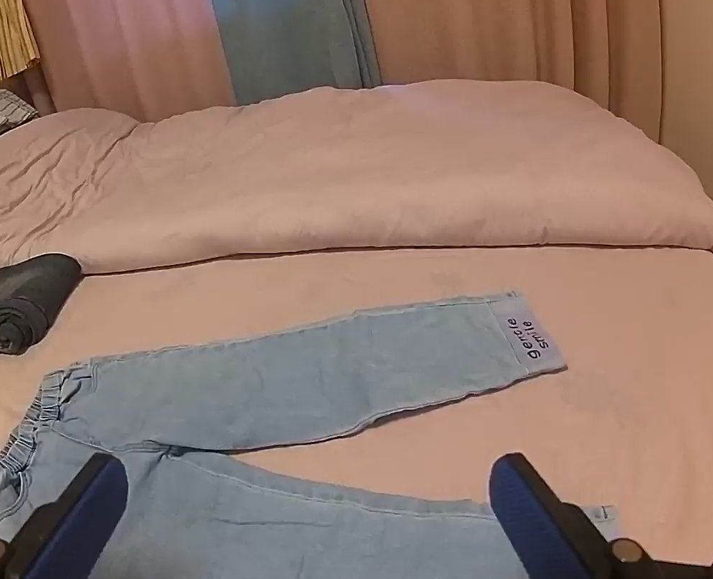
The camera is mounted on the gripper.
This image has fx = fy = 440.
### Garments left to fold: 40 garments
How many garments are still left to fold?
There are 40 garments left to fold.

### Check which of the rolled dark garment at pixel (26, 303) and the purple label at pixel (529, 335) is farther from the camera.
the rolled dark garment

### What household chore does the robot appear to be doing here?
folding clothes

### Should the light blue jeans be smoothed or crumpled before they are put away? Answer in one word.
Smoothed

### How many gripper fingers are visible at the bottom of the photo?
two fingers

